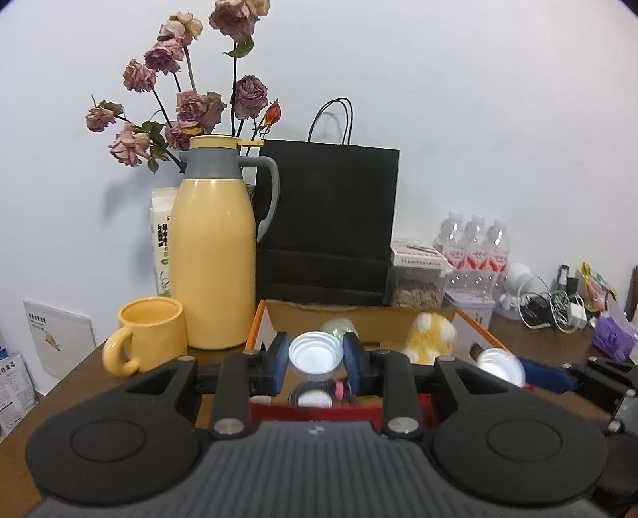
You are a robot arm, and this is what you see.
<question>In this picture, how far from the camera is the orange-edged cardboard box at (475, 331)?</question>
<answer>0.397 meters</answer>
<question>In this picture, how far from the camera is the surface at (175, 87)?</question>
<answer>0.541 meters</answer>
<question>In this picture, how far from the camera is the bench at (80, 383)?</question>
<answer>0.276 meters</answer>
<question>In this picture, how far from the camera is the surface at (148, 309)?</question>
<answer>0.385 meters</answer>
